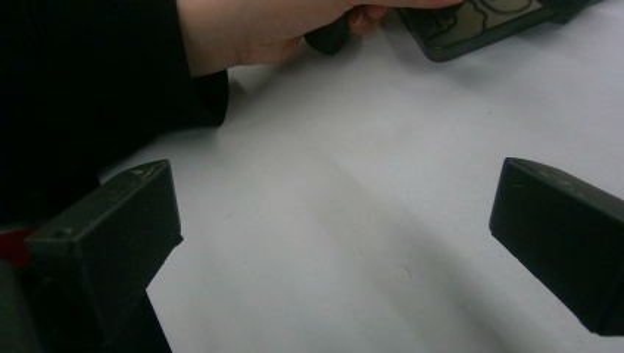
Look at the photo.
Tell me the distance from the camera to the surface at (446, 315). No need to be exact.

roughly 122 mm

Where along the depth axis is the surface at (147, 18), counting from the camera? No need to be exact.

roughly 159 mm

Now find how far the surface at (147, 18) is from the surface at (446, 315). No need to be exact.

roughly 192 mm

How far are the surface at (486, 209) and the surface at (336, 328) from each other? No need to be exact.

roughly 81 mm

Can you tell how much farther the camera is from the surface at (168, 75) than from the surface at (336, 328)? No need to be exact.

roughly 44 mm

